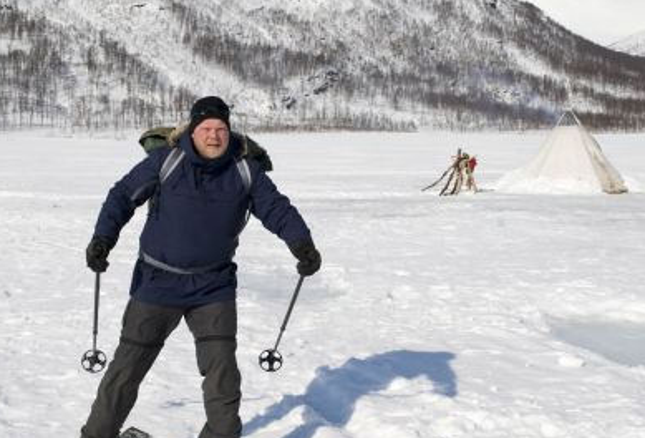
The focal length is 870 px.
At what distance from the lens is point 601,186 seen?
947 inches

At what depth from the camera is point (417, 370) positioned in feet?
22.2

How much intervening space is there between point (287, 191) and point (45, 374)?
67.4ft

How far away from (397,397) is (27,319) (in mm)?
4111

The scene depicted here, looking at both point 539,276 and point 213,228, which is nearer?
point 213,228

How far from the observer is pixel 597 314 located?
9.07 metres

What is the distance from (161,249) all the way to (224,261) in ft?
1.08

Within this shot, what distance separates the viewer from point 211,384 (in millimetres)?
4503

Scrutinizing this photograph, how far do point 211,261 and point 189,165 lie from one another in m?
0.51

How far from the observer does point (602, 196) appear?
23151 millimetres

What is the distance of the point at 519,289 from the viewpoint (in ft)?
33.1

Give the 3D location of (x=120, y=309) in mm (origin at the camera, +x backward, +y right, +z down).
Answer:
(-9033, -2089, 933)

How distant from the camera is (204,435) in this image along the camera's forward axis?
4.52 metres

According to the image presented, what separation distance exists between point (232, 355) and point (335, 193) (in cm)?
2179

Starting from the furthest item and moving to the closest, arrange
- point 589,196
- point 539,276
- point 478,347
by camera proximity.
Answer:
point 589,196
point 539,276
point 478,347

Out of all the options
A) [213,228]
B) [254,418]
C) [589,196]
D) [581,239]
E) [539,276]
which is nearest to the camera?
[213,228]

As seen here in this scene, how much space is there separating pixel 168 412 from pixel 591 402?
284 centimetres

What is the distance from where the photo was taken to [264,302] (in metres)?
9.53

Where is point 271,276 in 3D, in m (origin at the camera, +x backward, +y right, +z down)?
(-11.43, -0.67, 0.75)

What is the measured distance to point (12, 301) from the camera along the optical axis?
933cm

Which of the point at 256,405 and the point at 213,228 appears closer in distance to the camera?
the point at 213,228

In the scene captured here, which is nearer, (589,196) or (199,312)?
(199,312)

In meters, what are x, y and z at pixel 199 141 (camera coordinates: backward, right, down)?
(-4.33, -0.61, -0.38)
